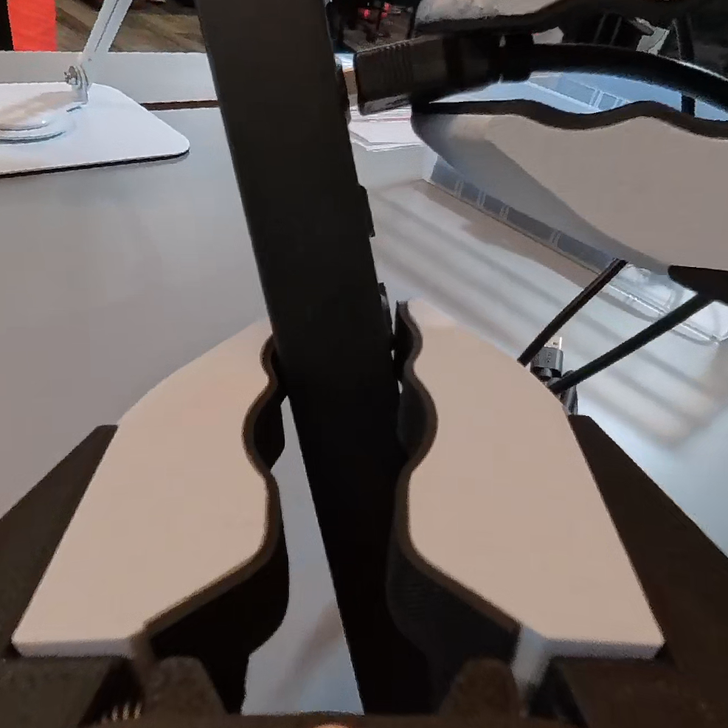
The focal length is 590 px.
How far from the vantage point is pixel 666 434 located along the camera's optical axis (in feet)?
1.00

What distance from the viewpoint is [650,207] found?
0.10 meters

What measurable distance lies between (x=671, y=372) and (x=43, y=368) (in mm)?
331

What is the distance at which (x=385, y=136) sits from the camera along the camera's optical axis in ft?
1.92

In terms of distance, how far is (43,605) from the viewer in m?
0.07

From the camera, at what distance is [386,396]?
11.3 cm

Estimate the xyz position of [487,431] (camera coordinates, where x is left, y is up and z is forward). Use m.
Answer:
(-0.019, -0.010, 0.093)

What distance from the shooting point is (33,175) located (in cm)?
38.0

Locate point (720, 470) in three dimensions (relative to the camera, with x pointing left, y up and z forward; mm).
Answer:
(-171, -51, 292)

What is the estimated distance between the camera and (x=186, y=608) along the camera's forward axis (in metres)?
0.07

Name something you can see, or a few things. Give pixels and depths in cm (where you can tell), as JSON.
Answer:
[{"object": "black plug", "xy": [431, 68], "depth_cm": 10.5}, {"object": "clear plastic box", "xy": [553, 234]}, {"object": "black hub", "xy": [285, 141], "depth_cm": 10.0}]

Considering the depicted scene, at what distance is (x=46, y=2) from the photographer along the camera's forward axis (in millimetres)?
2533
